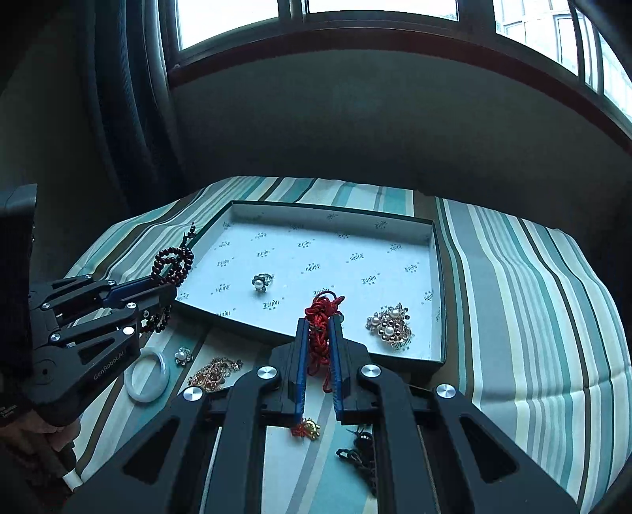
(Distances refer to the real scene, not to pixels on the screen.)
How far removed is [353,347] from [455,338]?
0.618 ft

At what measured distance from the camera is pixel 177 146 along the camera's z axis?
0.731 metres

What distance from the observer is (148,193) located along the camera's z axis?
69.6cm

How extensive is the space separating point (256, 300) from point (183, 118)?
86.5cm

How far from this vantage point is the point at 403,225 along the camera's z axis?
12.98 inches

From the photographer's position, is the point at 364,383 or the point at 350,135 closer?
the point at 364,383

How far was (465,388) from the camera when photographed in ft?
0.585

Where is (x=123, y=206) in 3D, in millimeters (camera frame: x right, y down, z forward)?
(-716, -212, 645)

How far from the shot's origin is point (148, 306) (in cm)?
13.8

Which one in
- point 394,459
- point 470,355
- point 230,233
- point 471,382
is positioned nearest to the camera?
point 394,459

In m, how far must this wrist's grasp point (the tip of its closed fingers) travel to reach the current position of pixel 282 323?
0.133

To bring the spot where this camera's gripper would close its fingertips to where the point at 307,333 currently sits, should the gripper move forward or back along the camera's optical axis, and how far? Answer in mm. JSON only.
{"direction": "back", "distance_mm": 21}

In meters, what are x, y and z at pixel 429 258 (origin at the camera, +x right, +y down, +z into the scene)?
(0.151, -0.009, 0.308)

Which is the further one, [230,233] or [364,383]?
[230,233]

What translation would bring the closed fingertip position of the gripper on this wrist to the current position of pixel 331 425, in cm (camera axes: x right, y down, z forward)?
(0.9, 10.1, 4.5)

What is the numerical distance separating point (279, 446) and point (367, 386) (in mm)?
151

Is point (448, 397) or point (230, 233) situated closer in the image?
point (448, 397)

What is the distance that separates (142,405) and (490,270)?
18.78 inches

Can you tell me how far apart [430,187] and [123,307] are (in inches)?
30.78

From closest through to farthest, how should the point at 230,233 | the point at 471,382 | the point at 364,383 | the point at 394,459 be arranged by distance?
the point at 394,459, the point at 364,383, the point at 471,382, the point at 230,233

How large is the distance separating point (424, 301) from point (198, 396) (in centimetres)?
25.3

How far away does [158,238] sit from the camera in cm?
39.0

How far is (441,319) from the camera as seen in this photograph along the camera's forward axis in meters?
0.211

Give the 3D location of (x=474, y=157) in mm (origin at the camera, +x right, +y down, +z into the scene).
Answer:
(458, -319, 553)

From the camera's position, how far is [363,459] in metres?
0.142

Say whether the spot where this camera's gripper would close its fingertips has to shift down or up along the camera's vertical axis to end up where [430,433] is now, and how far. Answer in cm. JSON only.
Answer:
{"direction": "down", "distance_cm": 1.9}

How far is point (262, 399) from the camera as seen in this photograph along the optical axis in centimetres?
6.8
